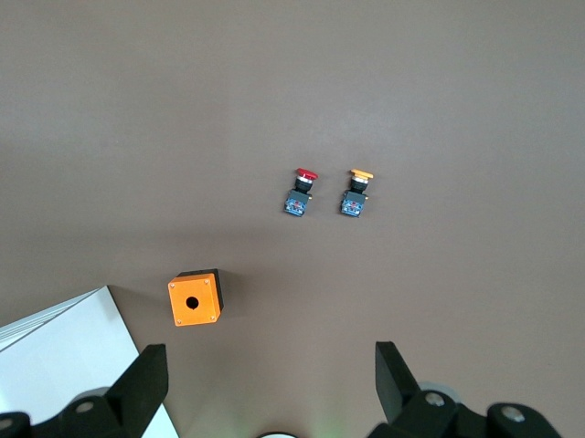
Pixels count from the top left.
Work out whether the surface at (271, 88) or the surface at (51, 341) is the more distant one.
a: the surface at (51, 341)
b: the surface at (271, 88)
b

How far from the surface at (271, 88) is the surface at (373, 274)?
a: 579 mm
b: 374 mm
b

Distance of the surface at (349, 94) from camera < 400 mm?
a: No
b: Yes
a

